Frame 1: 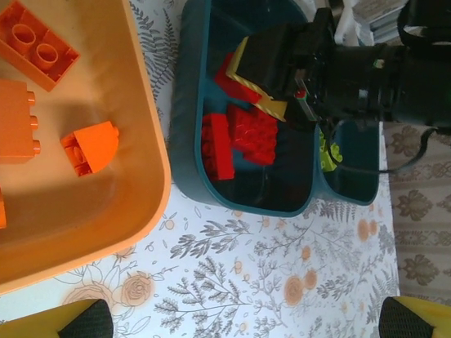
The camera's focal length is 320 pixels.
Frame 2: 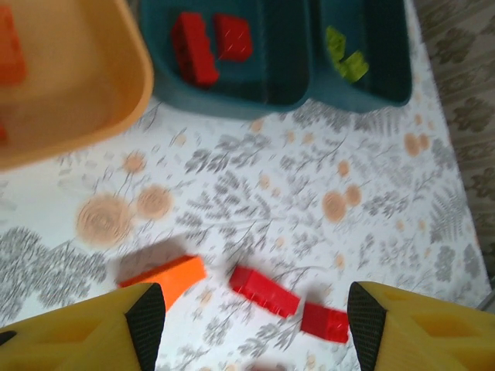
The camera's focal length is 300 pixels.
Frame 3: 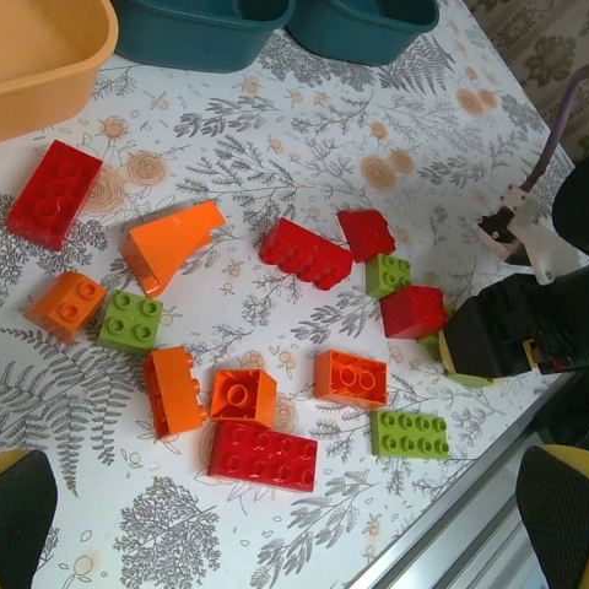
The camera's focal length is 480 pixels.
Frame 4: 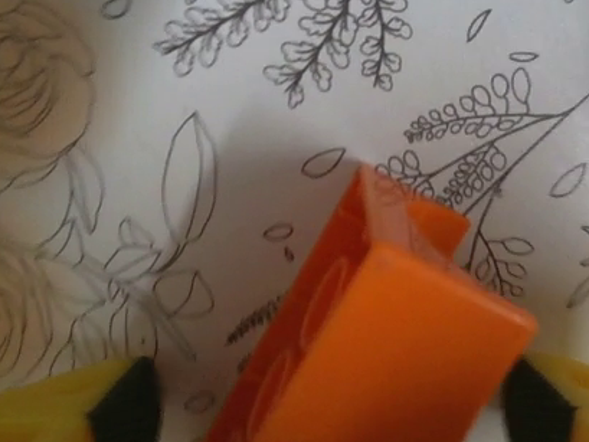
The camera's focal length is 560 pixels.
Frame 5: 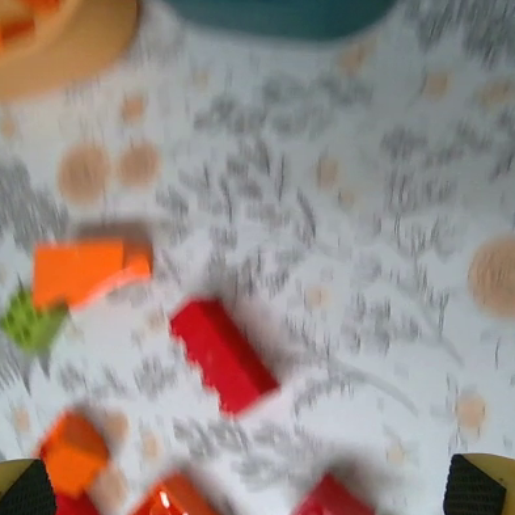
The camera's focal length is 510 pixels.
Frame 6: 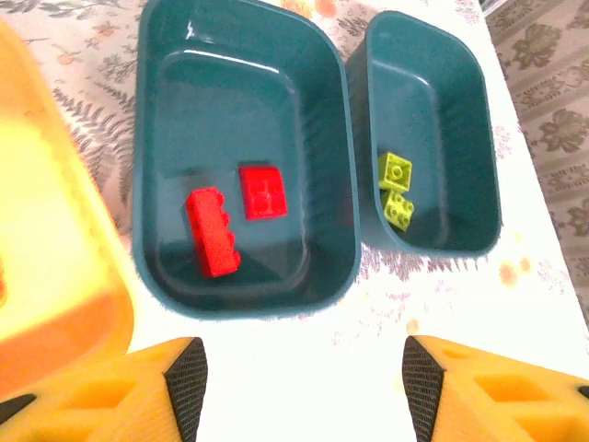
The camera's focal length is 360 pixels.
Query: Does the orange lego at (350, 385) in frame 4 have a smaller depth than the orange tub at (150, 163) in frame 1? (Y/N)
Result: Y.
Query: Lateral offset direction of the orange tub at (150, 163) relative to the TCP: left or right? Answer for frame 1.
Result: left
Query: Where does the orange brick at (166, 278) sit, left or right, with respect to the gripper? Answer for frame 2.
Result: left
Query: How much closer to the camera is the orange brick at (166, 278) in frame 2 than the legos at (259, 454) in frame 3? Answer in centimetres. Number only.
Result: 5.8
